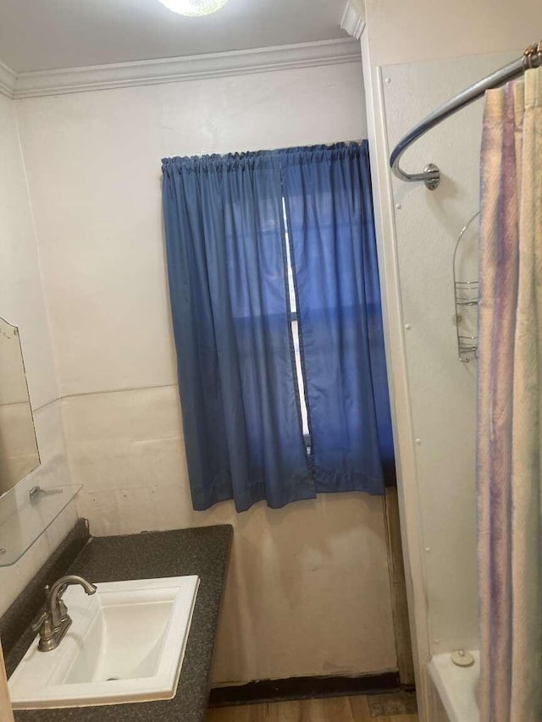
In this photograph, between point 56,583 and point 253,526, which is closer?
point 56,583

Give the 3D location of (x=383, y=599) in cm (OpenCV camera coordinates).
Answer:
(44, 93, 199)

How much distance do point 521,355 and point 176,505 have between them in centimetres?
148

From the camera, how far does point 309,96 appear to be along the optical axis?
5.88 feet

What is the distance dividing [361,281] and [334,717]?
1646 mm

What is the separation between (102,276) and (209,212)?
462mm

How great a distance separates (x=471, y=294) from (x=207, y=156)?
1.00 m

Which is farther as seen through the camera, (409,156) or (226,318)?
(226,318)

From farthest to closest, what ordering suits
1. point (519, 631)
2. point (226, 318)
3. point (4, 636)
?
point (226, 318) > point (4, 636) > point (519, 631)

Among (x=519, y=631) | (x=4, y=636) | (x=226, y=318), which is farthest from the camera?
(x=226, y=318)

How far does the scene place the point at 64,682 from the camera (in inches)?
49.8

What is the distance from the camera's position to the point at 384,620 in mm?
2004

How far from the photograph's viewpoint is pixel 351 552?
1974mm

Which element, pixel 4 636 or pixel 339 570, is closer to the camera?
pixel 4 636

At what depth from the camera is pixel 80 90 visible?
179 centimetres

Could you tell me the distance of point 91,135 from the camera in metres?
1.81

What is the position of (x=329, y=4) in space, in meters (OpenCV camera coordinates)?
(0.17, -1.05, 1.50)

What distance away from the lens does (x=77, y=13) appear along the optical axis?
1.43 meters

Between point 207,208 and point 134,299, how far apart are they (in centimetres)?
43

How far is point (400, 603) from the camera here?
196cm

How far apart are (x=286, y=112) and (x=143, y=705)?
1.81 metres

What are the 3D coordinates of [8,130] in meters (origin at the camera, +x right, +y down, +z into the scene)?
(-0.89, -0.78, 1.73)

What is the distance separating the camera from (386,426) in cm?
187
